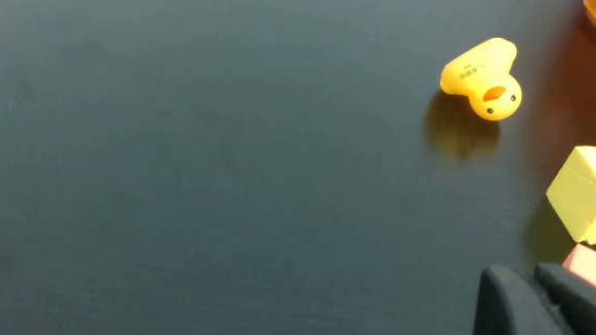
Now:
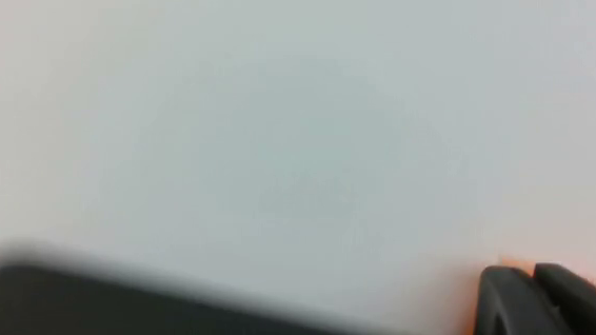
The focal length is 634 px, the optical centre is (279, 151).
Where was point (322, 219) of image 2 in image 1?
out of view
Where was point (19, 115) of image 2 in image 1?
out of view
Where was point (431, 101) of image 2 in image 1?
out of view
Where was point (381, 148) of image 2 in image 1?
out of view
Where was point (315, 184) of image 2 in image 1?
out of view
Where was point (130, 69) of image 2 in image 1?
out of view
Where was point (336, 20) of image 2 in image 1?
out of view
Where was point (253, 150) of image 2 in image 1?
out of view
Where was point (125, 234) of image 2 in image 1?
out of view
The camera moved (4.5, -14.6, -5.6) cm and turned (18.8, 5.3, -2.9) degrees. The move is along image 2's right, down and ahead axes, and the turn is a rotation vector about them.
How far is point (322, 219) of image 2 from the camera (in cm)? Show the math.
Match in image 1: out of view, so can't triangulate
Depth ≈ 60.3 cm
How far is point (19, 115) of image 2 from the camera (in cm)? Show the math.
Match in image 1: out of view, so can't triangulate
Depth ≈ 54.6 cm
